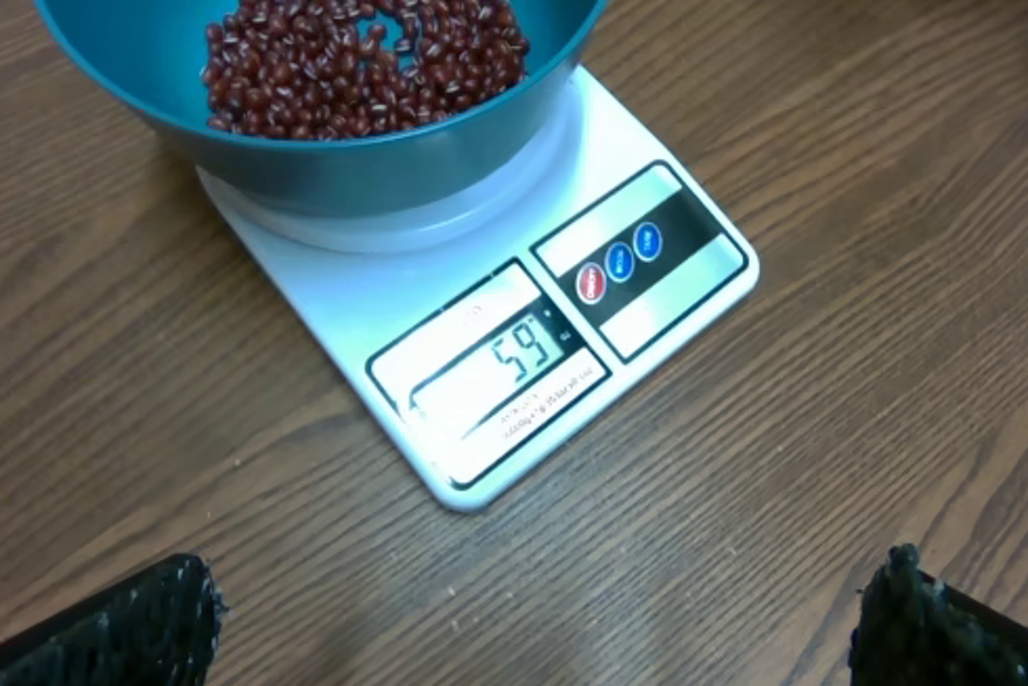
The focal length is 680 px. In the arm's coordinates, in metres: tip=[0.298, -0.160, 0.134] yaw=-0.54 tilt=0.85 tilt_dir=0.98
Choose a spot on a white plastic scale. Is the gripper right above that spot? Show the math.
White plastic scale: pixel (489, 332)
Going straight down, the gripper lands at: (521, 616)
Offset right in the image ~ -0.014 m
Offset up in the image ~ 0.093 m
Image right, in the arm's axes = (cos(yaw), sin(yaw)) = (cos(-0.54), sin(-0.54)) = (0.858, -0.514)
Image up, in the arm's axes = (-sin(yaw), cos(yaw)) = (0.514, 0.858)
Move = offset right * image right + offset up * image up = -0.014 * (0.858, -0.514) + 0.093 * (0.514, 0.858) = (0.036, 0.087) m
Target = tip + move = (0.298, -0.160) + (0.036, 0.087) = (0.334, -0.073) m
Length of the move = sqrt(0.036**2 + 0.087**2) = 0.094 m
Lined up (within 0.02 m)? 0.094 >= 0.02, so no
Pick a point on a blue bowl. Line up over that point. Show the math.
Blue bowl: pixel (124, 19)
Going straight down, the gripper lands at: (521, 616)
Offset right in the image ~ -0.130 m
Offset up in the image ~ 0.169 m
Image right, in the arm's axes = (cos(yaw), sin(yaw)) = (cos(-0.54), sin(-0.54)) = (0.858, -0.514)
Image up, in the arm's axes = (-sin(yaw), cos(yaw)) = (0.514, 0.858)
Move = offset right * image right + offset up * image up = -0.130 * (0.858, -0.514) + 0.169 * (0.514, 0.858) = (-0.025, 0.212) m
Target = tip + move = (0.298, -0.160) + (-0.025, 0.212) = (0.273, 0.052) m
Length of the move = sqrt((-0.025)**2 + 0.212**2) = 0.213 m
Lined up before the move (within 0.02 m)? 0.213 >= 0.02, so no
